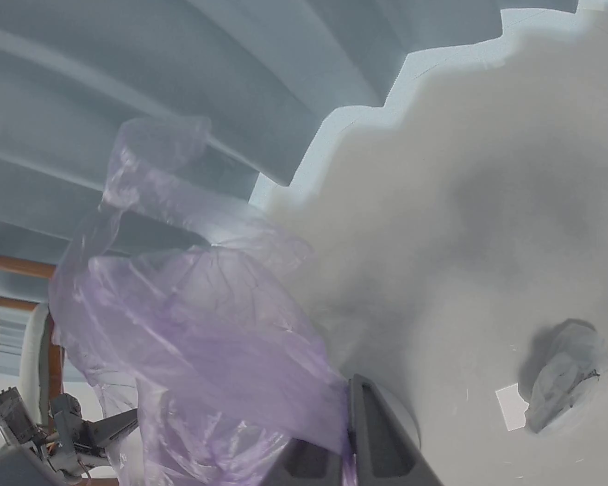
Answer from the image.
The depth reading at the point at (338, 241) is 14.9 inches.
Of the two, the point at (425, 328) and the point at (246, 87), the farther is the point at (246, 87).
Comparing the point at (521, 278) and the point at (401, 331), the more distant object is the point at (401, 331).
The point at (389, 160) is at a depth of 13.5 inches.
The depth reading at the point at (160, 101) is 11.2 inches.
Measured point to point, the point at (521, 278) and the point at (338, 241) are 10.3 inches apart.
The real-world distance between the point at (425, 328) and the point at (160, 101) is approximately 17.8 inches.
